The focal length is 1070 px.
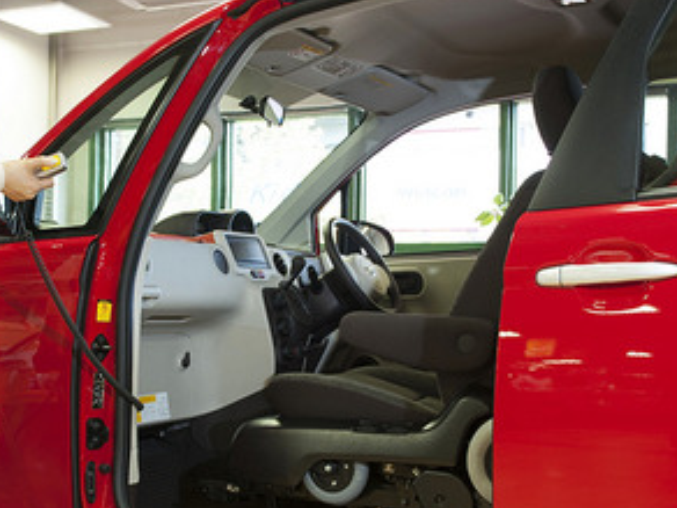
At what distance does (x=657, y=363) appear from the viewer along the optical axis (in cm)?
158

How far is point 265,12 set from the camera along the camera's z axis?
7.69 ft

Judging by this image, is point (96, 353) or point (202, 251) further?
point (202, 251)

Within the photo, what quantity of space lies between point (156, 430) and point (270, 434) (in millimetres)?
393

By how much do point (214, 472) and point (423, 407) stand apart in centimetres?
66

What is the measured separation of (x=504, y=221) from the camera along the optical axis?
225 cm

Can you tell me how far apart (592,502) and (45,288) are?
132 centimetres

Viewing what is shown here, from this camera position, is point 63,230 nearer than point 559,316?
No

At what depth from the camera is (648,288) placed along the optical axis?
5.28ft

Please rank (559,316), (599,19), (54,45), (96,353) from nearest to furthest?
(559,316) → (96,353) → (599,19) → (54,45)

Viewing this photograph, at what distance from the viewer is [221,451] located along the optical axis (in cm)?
297

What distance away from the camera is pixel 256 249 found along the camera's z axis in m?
3.32

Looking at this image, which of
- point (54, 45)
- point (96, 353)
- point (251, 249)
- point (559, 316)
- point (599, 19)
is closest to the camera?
point (559, 316)

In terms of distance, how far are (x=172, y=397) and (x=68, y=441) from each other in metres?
0.60

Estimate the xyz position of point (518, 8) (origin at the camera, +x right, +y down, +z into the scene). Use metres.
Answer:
(0.44, -0.61, 2.74)

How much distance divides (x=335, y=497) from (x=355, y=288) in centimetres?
83

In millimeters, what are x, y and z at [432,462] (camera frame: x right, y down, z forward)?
(206, 461, 2347)

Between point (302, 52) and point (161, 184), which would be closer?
point (161, 184)

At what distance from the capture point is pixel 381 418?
254 cm

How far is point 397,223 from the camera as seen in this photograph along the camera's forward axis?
902cm

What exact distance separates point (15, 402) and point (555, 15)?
5.31 feet

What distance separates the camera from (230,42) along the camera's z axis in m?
2.37

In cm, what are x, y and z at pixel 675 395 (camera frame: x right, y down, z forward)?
(48, 21, 157)
